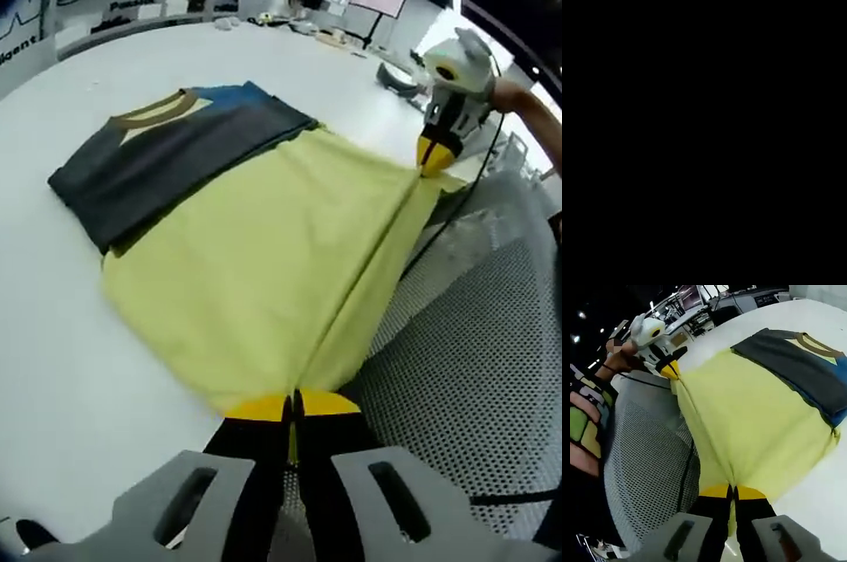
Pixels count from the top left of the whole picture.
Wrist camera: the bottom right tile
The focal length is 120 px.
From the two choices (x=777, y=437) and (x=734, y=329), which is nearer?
(x=777, y=437)

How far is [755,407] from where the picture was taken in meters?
0.169

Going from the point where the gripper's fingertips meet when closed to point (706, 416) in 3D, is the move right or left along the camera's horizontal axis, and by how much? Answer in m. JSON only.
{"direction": "left", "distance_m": 0.037}

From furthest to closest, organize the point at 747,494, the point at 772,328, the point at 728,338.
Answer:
1. the point at 728,338
2. the point at 772,328
3. the point at 747,494

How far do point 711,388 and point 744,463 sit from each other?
0.154 meters

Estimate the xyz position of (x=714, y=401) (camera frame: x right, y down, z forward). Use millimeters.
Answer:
(9, -35, 198)

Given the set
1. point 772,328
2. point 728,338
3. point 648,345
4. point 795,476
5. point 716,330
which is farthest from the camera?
point 716,330

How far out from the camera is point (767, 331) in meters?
0.252

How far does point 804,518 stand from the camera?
0.272 feet

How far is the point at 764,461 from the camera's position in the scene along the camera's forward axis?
0.400ft

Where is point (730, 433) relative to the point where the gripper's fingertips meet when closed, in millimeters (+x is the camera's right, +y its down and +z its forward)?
(-5, -48, 33)

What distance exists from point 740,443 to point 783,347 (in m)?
0.250

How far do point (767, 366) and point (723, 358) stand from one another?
124 millimetres

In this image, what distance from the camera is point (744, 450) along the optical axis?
0.442 ft

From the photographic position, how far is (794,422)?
0.436 feet

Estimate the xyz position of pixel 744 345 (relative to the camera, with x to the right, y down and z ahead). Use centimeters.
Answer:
(8.9, -21.6, 27.2)

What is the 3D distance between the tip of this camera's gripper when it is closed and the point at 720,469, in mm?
25

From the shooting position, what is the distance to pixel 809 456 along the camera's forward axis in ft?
0.352

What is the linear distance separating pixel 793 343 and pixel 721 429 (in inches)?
10.63

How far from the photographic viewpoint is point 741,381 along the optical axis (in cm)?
21.1

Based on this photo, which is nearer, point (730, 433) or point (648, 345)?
point (730, 433)

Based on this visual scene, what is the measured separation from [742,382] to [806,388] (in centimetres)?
11.6

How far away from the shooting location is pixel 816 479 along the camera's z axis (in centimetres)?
9.8

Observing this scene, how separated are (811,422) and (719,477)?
0.467 feet

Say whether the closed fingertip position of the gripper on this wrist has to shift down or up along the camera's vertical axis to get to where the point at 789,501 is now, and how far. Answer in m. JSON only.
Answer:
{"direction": "down", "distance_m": 0.041}

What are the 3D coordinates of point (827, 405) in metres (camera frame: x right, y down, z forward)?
(0.174, -0.030, 0.116)
